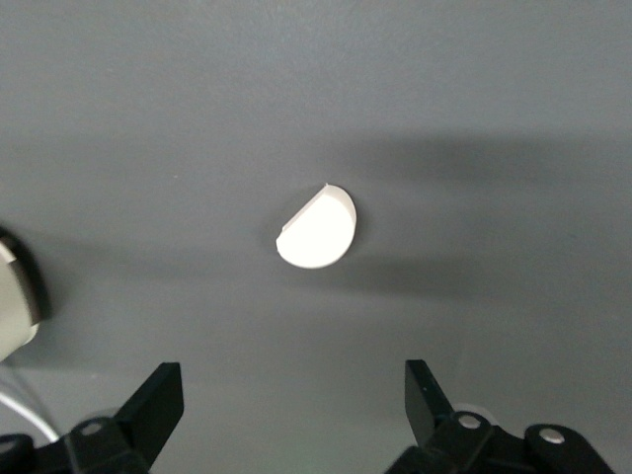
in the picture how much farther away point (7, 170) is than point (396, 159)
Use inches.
Around 1.8 in, I think.
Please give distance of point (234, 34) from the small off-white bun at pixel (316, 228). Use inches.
Approximately 5.5 in.
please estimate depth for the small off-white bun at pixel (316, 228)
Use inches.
Roughly 10.6 in from the viewpoint.
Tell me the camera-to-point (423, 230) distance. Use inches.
Point (423, 230) sits about 11.5 in away.
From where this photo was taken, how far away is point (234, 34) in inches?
Approximately 9.9 in.
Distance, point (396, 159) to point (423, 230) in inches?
I get 2.3 in.
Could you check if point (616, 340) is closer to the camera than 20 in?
yes
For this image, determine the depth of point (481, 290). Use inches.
Maybe 12.1 in.
